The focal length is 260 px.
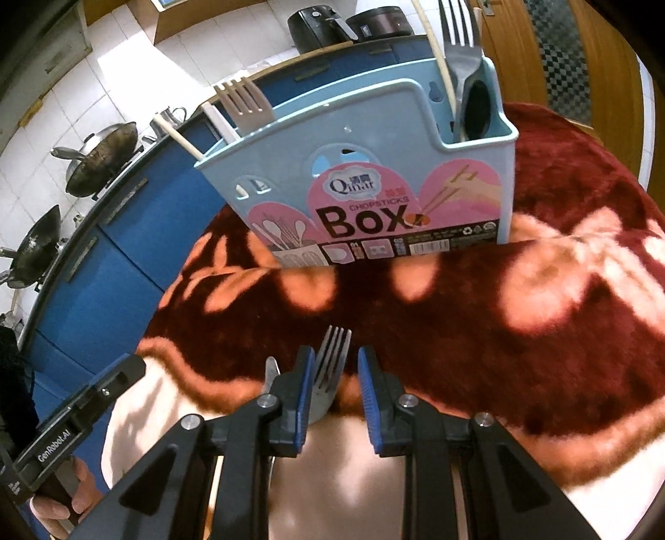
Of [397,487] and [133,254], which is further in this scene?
[133,254]

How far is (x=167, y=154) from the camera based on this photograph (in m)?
0.458

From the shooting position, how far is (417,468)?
5.0cm

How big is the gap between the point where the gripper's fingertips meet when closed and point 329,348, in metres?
0.007

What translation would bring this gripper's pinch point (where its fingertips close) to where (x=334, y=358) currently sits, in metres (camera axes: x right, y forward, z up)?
(0.000, 0.000, 0.000)

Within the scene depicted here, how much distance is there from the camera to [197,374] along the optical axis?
171 millimetres

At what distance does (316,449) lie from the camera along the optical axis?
10.5cm

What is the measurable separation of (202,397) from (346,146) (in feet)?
0.602

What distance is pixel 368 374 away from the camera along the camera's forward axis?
0.097 meters

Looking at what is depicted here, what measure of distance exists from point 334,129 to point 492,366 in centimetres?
12.8

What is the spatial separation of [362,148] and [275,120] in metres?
0.044

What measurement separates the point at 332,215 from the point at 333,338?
70 mm

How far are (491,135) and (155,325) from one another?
36.7 cm

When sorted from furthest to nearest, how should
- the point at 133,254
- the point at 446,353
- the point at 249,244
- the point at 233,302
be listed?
1. the point at 133,254
2. the point at 249,244
3. the point at 233,302
4. the point at 446,353

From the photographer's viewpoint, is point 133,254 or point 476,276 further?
point 133,254

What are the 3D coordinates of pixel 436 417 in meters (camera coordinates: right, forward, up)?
(0.032, 0.068, -0.041)

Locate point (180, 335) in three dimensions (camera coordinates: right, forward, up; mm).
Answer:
(-148, 212, -45)

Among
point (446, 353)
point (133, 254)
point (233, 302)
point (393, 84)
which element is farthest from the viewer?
point (133, 254)

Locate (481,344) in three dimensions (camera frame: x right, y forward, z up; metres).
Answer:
(0.069, 0.104, -0.027)

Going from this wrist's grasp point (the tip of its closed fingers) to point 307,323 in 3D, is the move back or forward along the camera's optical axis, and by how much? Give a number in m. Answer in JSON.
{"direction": "forward", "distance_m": 0.027}

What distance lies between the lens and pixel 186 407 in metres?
0.156

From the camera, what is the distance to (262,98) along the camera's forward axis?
9.0 centimetres

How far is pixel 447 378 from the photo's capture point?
0.102m

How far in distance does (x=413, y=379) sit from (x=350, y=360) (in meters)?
0.035

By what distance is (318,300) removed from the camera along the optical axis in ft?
0.543

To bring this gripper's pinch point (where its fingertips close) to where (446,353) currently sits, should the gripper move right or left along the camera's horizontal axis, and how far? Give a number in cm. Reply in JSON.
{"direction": "right", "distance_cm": 5.2}

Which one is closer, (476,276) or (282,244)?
(476,276)
